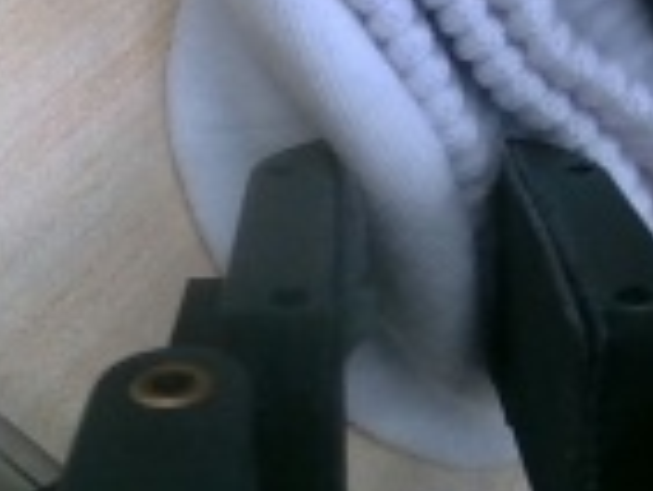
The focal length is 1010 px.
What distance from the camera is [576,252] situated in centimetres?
7.6

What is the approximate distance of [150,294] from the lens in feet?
0.350

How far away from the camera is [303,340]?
0.234 ft

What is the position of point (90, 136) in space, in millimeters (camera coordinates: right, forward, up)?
(-26, 109, 12)

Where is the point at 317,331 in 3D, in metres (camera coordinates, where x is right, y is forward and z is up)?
(-0.001, 0.071, -0.006)

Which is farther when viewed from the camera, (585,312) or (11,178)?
(11,178)

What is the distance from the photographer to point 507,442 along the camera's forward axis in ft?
0.372

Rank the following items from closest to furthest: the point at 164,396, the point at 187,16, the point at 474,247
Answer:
the point at 164,396, the point at 474,247, the point at 187,16

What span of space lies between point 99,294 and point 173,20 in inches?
1.34

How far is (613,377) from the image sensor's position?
0.070 meters

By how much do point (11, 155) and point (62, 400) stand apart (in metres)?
0.026

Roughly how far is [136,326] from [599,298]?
5.2 centimetres

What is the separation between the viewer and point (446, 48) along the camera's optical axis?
3.57 inches

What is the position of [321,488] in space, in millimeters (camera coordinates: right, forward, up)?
(0, 72, -17)

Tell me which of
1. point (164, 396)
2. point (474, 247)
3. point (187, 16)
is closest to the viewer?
point (164, 396)

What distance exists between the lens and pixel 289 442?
7.2 centimetres

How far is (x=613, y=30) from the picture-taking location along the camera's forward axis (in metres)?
0.104

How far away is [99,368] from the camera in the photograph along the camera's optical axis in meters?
0.103

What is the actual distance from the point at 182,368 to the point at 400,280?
0.101 ft

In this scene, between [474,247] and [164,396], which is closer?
[164,396]
